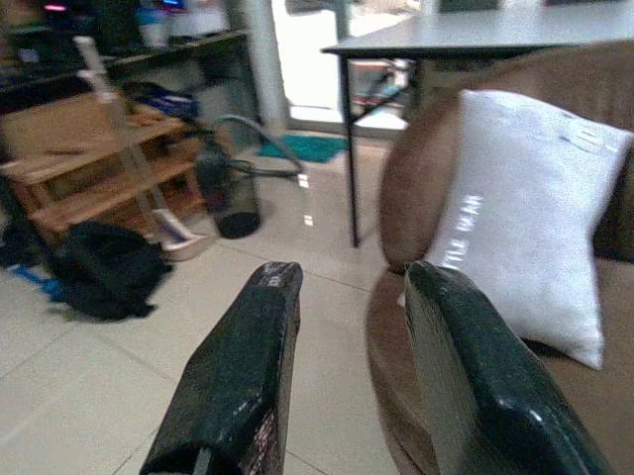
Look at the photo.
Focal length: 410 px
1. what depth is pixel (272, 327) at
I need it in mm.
70
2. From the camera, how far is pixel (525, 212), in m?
0.566
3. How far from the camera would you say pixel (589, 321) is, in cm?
53.7
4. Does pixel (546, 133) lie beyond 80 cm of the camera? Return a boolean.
False
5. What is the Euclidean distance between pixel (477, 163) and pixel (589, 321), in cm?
27.1
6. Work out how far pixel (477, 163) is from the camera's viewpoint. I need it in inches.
24.8
